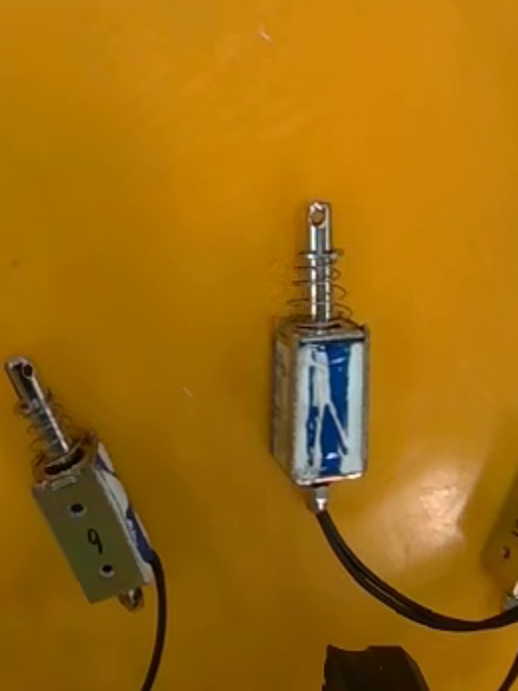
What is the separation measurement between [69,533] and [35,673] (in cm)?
5.1

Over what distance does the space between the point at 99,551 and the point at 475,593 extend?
95 mm

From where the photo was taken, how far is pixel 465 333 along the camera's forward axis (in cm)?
17.2

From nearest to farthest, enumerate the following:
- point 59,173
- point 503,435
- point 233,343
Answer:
1. point 59,173
2. point 233,343
3. point 503,435

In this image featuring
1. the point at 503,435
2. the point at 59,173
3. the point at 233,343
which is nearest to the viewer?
the point at 59,173

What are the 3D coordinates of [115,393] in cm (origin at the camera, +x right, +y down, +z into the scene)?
(-2.9, 1.0, 15.9)

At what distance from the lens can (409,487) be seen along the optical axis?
0.183 meters

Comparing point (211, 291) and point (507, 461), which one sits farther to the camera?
point (507, 461)

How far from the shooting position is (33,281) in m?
0.147

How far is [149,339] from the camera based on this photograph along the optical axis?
0.514 feet

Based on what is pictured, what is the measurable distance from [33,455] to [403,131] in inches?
3.86

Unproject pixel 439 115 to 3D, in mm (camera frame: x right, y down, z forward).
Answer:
(34, -44, 153)

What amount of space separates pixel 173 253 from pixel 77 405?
37 mm

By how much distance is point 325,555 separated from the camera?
0.186 metres

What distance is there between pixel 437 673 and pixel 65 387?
121 mm

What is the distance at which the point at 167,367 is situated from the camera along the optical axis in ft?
0.524

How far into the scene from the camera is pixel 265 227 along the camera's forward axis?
0.502 feet

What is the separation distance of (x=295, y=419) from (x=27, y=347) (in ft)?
0.177

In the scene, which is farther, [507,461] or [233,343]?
[507,461]

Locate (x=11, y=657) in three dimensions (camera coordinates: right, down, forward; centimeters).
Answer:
(-5.7, 7.2, 17.8)

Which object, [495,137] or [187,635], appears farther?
[187,635]

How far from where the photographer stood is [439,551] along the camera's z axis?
19.2cm

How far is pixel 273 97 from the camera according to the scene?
0.473 feet
